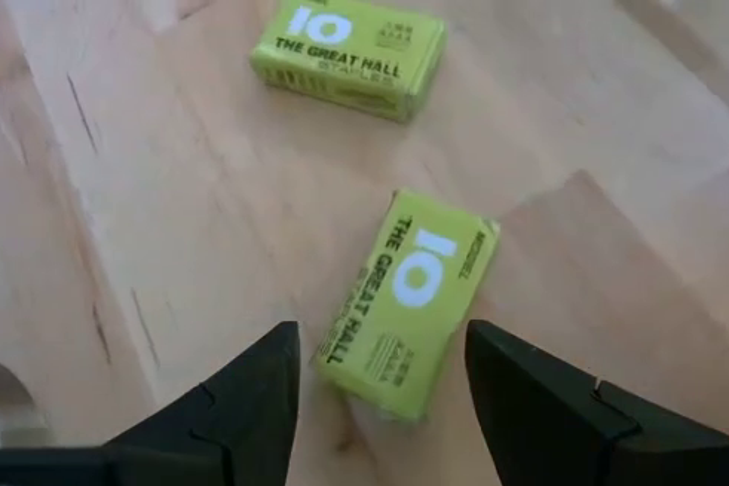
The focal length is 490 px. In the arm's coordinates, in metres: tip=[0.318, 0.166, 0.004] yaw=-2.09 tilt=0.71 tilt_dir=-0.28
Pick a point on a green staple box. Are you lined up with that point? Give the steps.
Green staple box: at (407, 305)
Going straight down, the gripper lands at: (395, 348)
Error right in the image ≈ 0.002 m
Error up in the image ≈ 0.010 m
Image right, in the arm's axes = (cos(yaw), sin(yaw)) = (cos(-2.09), sin(-2.09)) = (-0.496, -0.868)
Image up, in the arm's axes = (-sin(yaw), cos(yaw)) = (0.868, -0.496)
Move = error right × image right + error up × image up = 0.002 × (-0.496, -0.868) + 0.010 × (0.868, -0.496) = (0.008, -0.007) m
Goal = tip + move = (0.318, 0.166) + (0.008, -0.007) = (0.326, 0.159) m
Distance to move = √(0.008² + (-0.007)²) = 0.011 m
Lined up (within 0.02 m)? 0.011 < 0.02, so yes
